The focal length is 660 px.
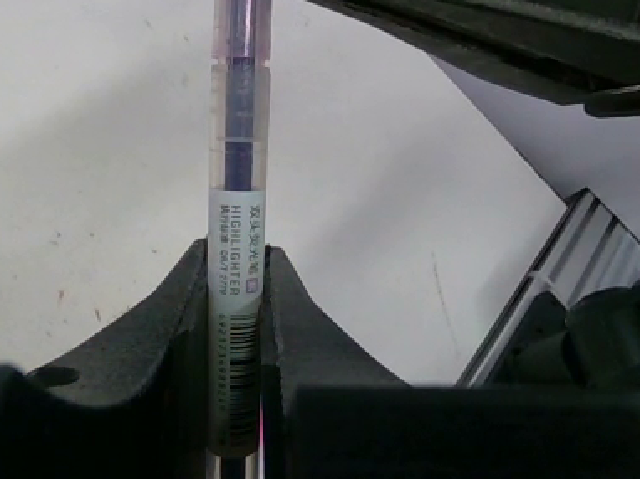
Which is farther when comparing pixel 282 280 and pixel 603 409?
pixel 282 280

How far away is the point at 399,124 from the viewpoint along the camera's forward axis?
0.663 m

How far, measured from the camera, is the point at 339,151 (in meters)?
0.602

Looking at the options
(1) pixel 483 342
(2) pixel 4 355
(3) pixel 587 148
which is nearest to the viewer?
(2) pixel 4 355

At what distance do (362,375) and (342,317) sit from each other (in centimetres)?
44.9

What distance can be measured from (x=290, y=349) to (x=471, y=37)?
0.227ft

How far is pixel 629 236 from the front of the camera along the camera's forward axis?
0.784 metres

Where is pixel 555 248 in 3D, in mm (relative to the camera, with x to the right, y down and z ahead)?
(242, 8, 703)

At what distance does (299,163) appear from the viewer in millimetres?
570

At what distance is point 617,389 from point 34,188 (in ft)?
1.401

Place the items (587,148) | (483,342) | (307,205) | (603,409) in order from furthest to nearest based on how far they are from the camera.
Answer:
(587,148) → (483,342) → (307,205) → (603,409)

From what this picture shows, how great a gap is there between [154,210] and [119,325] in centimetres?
39.3

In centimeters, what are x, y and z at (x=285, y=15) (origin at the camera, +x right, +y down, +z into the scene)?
(-3.5, -22.6, 64.5)

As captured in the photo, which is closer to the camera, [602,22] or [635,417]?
[635,417]

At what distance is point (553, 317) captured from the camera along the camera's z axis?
2.090 ft

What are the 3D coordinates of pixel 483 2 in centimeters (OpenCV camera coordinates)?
(2.6, -3.8, 10.5)

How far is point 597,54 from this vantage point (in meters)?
0.111

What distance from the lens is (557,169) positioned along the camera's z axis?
0.790 m

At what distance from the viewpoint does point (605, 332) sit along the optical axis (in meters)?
0.488

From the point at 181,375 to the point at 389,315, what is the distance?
1.559 feet

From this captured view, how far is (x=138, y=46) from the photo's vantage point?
0.531 metres

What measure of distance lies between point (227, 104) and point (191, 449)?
0.179ft

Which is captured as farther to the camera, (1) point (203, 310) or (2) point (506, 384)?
(2) point (506, 384)
